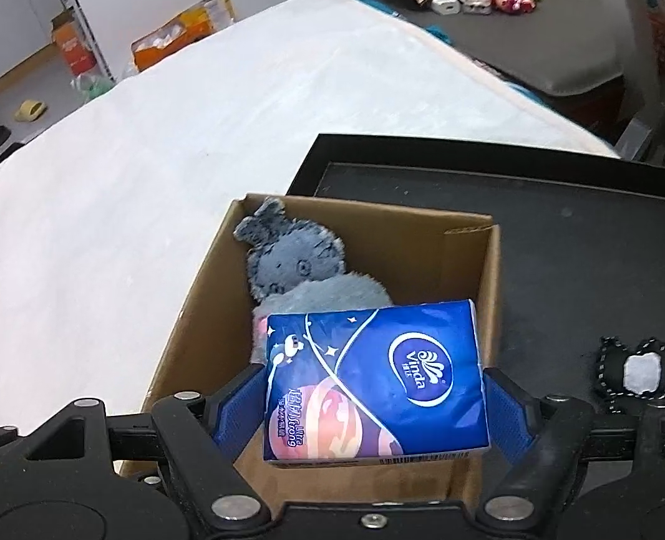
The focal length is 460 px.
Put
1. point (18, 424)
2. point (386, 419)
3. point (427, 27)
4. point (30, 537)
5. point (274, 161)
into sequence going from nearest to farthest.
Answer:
point (30, 537) → point (386, 419) → point (18, 424) → point (274, 161) → point (427, 27)

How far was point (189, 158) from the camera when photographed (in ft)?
1.60

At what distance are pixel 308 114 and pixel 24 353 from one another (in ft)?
1.28

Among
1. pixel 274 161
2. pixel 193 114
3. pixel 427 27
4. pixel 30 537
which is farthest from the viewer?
pixel 427 27

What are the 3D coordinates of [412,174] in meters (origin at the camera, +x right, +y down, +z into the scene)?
(0.070, -0.084, 0.400)

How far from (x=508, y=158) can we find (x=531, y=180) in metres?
0.03

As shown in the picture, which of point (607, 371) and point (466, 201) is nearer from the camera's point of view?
point (607, 371)

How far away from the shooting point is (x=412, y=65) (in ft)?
1.66

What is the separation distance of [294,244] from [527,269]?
175mm

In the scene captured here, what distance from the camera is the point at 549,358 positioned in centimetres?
28.4

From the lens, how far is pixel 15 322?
0.40 meters

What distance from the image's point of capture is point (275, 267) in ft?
0.91

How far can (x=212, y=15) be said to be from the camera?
1381 millimetres

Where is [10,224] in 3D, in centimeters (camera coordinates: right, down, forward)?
(-42.9, -5.7, 50.7)

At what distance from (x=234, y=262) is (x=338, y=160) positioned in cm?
18.6

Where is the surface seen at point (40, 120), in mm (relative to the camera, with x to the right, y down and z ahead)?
(-1277, -630, 1652)

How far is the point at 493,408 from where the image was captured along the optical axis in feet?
0.37

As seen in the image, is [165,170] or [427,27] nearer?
[165,170]

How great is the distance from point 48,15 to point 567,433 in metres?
2.91

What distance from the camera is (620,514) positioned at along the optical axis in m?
0.05

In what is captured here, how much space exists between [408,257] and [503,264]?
0.10m

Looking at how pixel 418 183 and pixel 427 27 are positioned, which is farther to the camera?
pixel 427 27

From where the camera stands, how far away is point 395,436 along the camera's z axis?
120 mm
